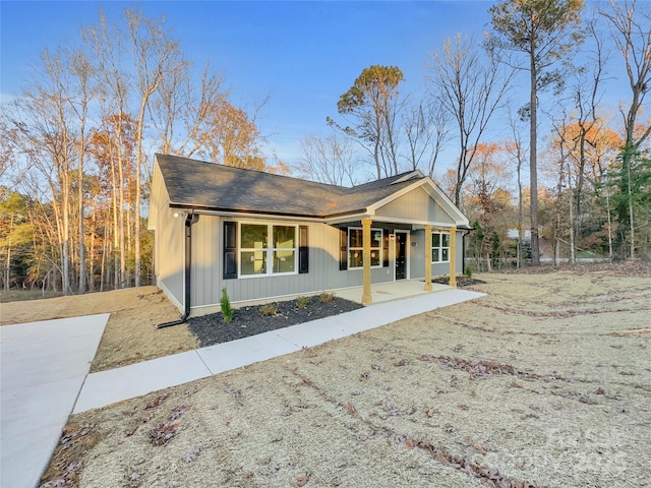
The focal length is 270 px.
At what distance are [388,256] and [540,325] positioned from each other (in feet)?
17.7

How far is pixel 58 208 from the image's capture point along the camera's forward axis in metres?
15.7

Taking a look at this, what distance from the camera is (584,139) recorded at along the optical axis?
17672 mm

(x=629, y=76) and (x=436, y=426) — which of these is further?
(x=629, y=76)

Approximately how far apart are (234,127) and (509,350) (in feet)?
63.7

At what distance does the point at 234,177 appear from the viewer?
29.7ft

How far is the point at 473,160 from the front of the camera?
22.6 metres

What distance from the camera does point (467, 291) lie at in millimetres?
9406

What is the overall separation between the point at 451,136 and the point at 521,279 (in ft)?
41.3

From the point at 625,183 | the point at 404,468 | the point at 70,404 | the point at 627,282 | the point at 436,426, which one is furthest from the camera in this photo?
the point at 625,183

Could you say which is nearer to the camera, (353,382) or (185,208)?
(353,382)

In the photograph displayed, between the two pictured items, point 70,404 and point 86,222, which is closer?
point 70,404

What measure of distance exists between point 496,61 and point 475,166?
25.1 ft

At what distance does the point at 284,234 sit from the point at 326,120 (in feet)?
51.8

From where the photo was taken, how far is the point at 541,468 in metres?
2.00

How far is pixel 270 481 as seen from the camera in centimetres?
200

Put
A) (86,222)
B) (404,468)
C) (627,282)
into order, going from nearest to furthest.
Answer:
(404,468)
(627,282)
(86,222)

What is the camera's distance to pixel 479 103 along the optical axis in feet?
60.4

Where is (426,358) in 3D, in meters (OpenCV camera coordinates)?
(1.60, 1.81, 4.18)

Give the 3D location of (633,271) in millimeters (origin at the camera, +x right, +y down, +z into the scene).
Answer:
(12741, 1158, 10977)

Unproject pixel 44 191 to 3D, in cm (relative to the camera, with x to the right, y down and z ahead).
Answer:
(-1657, -309, 1562)

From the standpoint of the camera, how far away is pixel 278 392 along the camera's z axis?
3270 millimetres

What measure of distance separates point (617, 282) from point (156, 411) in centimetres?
1375
